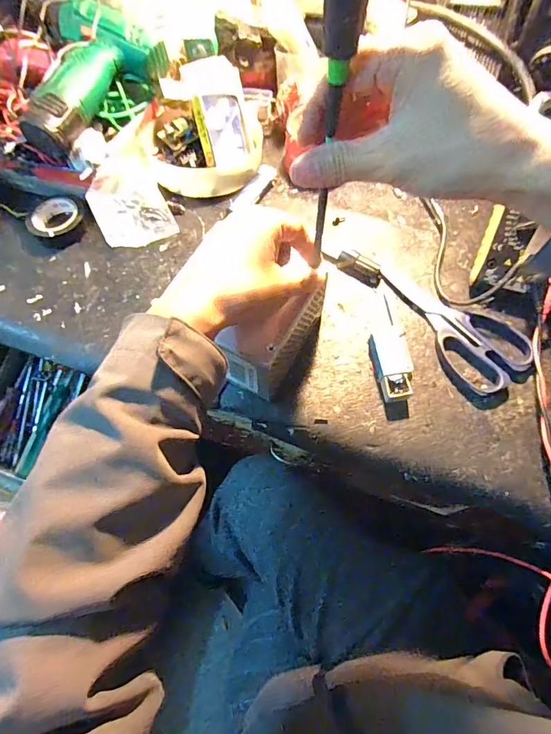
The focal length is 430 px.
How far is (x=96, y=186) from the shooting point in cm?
47.0

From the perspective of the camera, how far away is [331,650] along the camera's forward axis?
45.9cm

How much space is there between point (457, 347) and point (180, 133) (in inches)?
15.54

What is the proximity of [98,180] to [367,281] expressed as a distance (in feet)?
1.022

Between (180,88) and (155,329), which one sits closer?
(155,329)

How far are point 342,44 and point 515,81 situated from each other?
407mm

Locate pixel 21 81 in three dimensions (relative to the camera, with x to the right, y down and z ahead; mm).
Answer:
(-290, -326, 496)

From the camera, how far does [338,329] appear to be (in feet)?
1.391

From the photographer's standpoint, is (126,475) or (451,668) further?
(451,668)

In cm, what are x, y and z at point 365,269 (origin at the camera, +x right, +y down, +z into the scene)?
(9.3, -10.0, 44.5)

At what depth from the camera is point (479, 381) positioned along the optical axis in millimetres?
392

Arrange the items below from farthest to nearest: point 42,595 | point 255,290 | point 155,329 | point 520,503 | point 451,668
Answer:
1. point 451,668
2. point 520,503
3. point 255,290
4. point 155,329
5. point 42,595

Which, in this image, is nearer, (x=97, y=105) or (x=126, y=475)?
(x=126, y=475)

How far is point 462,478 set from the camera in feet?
1.181

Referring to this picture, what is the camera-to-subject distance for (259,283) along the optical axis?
274 millimetres

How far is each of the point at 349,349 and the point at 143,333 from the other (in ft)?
0.740

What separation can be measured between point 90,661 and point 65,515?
6.5 cm

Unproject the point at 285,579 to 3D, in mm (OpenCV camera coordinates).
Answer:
(12, 248, 489)

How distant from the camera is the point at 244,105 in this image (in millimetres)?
520

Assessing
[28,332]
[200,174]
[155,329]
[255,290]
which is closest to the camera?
[155,329]

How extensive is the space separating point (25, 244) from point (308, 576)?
496 mm

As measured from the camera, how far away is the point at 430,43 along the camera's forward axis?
20.6 centimetres

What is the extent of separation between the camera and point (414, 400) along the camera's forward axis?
389 millimetres
